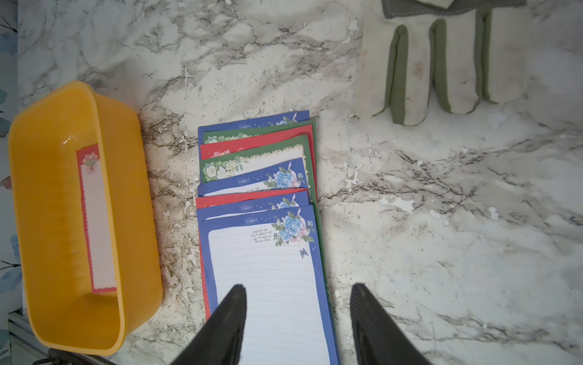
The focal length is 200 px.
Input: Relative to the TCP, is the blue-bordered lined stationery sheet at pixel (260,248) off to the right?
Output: nope
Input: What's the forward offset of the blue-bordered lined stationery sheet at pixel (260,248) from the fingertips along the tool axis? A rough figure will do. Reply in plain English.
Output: Measured along the approach axis, the fingertips are short of the blue-bordered lined stationery sheet at pixel (260,248) by 14 centimetres.
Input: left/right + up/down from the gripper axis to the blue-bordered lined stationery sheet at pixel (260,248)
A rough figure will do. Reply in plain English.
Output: The alignment correction needed for the blue-bordered lined stationery sheet at pixel (260,248) in the gripper's own frame is 5 centimetres left and 11 centimetres down.
